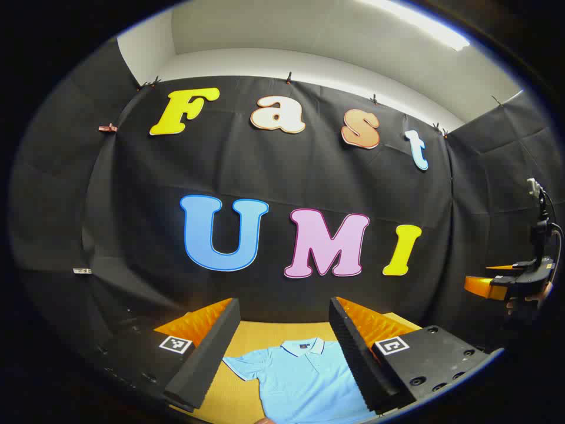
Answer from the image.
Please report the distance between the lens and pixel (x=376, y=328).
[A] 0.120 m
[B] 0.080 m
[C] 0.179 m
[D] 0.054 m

B

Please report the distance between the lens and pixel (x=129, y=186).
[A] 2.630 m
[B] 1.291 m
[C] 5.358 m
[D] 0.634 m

D

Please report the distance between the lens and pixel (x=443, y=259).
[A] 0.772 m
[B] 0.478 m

A

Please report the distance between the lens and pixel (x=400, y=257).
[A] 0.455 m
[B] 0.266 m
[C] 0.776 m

C

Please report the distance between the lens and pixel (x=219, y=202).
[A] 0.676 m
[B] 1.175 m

A

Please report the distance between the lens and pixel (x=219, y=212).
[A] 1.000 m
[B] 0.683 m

B

